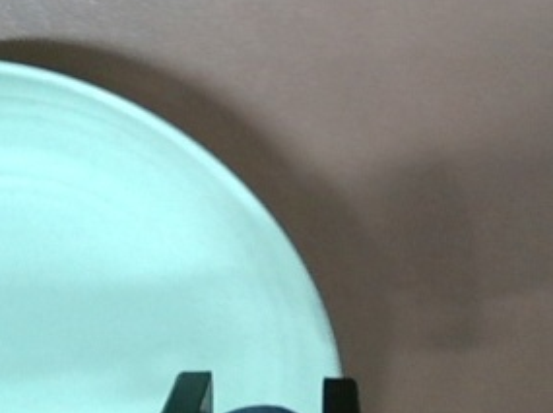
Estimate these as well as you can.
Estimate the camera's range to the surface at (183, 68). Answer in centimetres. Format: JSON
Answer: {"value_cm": 21.4}
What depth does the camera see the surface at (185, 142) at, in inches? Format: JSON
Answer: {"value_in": 7.5}
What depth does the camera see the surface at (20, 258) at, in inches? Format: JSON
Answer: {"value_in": 9.3}
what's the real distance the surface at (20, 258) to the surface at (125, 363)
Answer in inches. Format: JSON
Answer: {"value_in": 1.8}
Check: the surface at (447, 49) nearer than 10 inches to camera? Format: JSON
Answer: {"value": true}
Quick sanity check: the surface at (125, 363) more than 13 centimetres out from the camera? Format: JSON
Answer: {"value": true}
